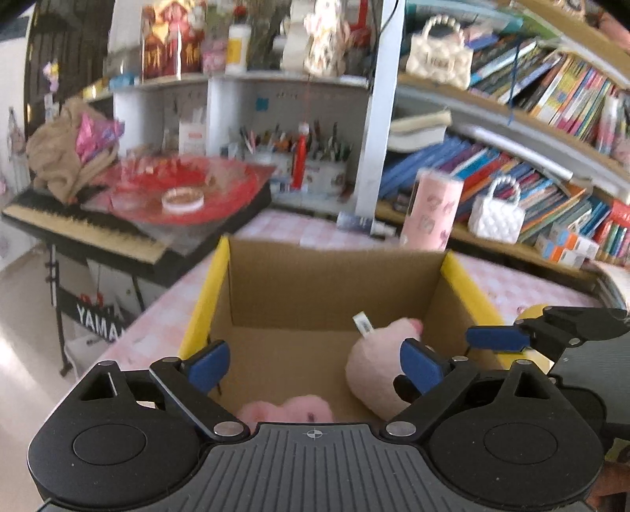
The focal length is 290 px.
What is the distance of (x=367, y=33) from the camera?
1.557 ft

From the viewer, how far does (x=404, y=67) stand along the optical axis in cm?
45.2

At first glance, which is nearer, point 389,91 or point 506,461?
point 506,461

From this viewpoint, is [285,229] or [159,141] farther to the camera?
[159,141]

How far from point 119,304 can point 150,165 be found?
0.763 m

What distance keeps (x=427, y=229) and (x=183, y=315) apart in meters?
0.390

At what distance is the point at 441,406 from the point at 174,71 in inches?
33.03

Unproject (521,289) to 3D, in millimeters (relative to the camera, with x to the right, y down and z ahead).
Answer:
(408, 36, 482)

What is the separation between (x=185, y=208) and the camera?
0.469 metres

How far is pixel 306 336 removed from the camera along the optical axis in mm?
334

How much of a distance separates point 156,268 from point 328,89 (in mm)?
679

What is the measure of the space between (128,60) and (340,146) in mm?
765

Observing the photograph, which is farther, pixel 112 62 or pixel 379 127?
pixel 112 62

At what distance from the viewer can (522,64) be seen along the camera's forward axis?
388 millimetres

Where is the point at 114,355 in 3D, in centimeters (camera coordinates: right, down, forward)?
(-22.7, 9.5, 26.4)

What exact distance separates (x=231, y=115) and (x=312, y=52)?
0.379 m

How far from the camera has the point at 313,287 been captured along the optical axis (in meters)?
0.303

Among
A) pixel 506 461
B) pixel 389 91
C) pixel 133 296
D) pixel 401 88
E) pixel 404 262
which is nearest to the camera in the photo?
pixel 506 461

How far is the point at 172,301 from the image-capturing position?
1.169 feet

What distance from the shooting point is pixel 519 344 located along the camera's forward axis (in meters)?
0.161

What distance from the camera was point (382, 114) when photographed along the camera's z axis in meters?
0.483

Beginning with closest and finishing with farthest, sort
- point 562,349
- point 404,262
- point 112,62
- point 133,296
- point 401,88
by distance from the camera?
1. point 562,349
2. point 404,262
3. point 401,88
4. point 112,62
5. point 133,296

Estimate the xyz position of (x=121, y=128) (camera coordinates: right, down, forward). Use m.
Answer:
(-0.615, -0.453, 0.694)
